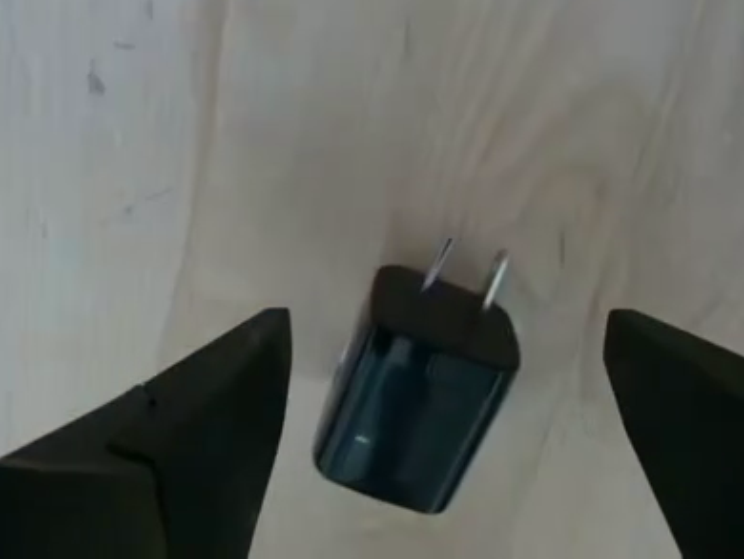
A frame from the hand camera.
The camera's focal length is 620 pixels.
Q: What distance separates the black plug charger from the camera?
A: Roughly 11.5 centimeters from the viewpoint.
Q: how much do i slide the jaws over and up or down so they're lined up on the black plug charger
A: Go 0.5 centimeters to the left and 1.4 centimeters down.
